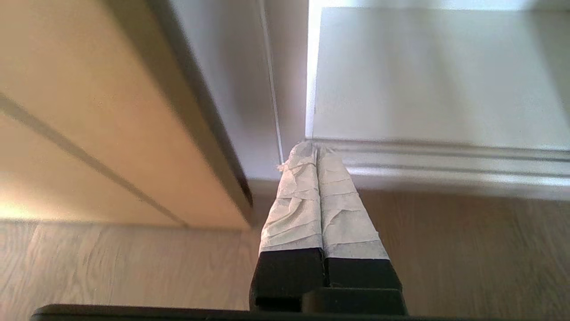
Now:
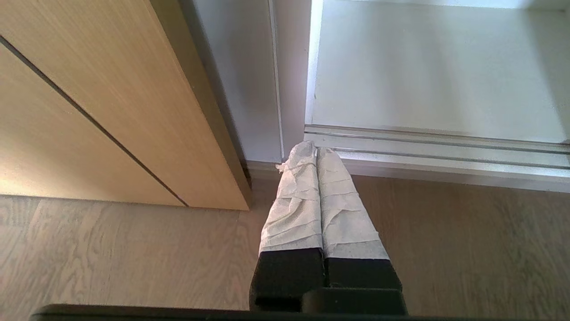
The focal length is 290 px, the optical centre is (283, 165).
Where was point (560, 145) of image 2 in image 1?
[567, 153]
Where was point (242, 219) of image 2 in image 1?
[243, 238]
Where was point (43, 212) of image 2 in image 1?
[41, 236]
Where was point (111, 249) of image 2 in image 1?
[111, 272]
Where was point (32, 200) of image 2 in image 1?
[29, 225]
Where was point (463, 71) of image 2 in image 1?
[466, 77]
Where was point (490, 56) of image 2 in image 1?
[493, 60]
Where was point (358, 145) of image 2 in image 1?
[360, 159]
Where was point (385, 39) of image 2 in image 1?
[384, 47]
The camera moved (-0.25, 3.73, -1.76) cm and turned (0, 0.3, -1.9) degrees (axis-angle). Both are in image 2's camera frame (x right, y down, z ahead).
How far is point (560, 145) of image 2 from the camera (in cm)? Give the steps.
Same point in image 1: (567, 153)
Lens distortion: too large to triangulate
Depth ≈ 66.5 cm
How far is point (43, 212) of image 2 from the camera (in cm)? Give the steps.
Same point in image 1: (41, 236)
Lens distortion: small
Without the rotation = (41, 236) rotated by (0, -0.3, 1.9) degrees = (36, 228)
Shift in y = 228 − 212 = 16 px
Pixels from centre = 228 − 165 = 63 px
Depth = (focal length × move down − pixels from centre × move ahead) / shift = (290 × 3.73 − 63 × (-1.76)) / 16 = (1081.7 − (-110.88)) / 16 = 1192.58 / 16 = 74.5 cm
